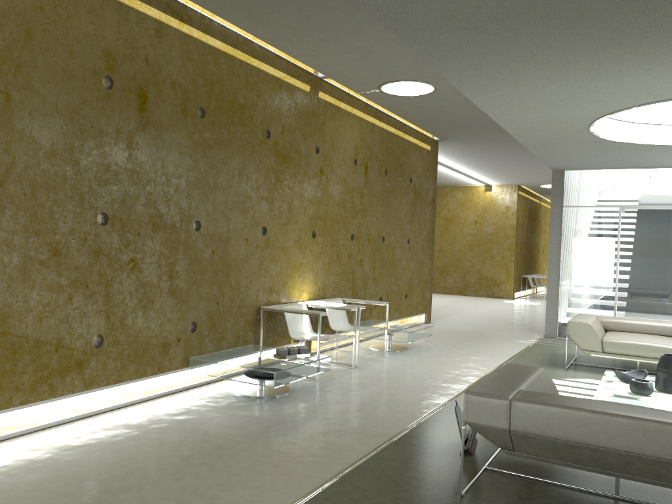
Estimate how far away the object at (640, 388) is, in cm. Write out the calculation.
Endpoints: (629, 387), (654, 387)
Real size ≈ 20.5 cm
Size in pixels = 654 - 629 = 25 px
Focal length ≈ 580 px
Depth = focal length × real size / size in pixels = 580 × 20.5 / 25 = 475.6 cm
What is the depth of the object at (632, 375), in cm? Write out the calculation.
Endpoints: (615, 374), (648, 373)
Real size ≈ 29.0 cm
Size in pixels = √((648 - 615)² + (374 - 373)²) = 33 px
Depth = focal length × real size / size in pixels = 580 × 29.0 / 33 = 509.7 cm
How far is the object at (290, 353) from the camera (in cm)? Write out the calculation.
Endpoints: (274, 355), (308, 351)
Real size ≈ 30.6 cm
Size in pixels = √((308 - 274)² + (355 - 351)²) = 34 px
Depth = focal length × real size / size in pixels = 580 × 30.6 / 34 = 522.0 cm
